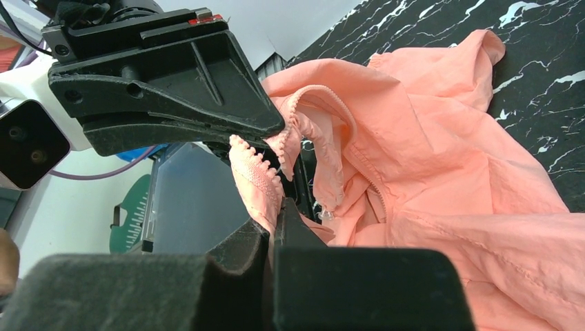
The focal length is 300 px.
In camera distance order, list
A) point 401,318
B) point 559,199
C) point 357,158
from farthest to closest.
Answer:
point 357,158 → point 559,199 → point 401,318

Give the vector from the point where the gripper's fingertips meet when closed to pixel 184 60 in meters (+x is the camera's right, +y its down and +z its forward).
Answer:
(-0.056, -0.081, 0.025)

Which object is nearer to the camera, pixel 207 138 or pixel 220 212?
pixel 207 138

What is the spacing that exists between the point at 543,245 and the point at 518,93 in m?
0.21

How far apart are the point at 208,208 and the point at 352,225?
41.0 centimetres

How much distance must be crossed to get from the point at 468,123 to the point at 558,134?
0.08 metres

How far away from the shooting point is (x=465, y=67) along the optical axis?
1.123 feet

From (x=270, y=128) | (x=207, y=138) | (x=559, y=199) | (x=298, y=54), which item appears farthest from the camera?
(x=298, y=54)

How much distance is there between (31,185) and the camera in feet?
0.58

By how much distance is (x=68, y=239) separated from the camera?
6.383 ft

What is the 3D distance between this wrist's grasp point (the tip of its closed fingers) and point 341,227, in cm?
22.2

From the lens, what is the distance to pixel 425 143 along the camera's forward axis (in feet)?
1.00

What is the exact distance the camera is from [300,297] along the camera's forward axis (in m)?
0.03

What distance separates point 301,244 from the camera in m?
0.09

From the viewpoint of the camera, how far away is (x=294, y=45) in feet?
2.36

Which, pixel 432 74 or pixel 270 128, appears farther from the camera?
pixel 432 74

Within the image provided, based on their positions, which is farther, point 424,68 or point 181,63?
point 424,68

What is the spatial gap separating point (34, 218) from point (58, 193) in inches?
8.68

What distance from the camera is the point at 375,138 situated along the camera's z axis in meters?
0.31

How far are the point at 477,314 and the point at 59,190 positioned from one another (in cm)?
252.0

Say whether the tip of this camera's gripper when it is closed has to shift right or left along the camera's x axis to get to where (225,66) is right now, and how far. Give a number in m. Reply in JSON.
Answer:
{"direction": "left", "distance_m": 0.033}

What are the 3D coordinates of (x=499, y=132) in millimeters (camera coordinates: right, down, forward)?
(221, -39, 316)

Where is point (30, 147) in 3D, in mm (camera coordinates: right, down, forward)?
(-155, -13, 174)

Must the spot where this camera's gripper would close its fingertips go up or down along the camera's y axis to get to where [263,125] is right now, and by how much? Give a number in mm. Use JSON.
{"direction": "up", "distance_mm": 38}

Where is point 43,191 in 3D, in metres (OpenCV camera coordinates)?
(-1.673, 0.153, 1.979)

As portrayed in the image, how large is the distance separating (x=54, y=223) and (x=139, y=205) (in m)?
1.08

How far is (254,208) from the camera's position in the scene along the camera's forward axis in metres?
0.12
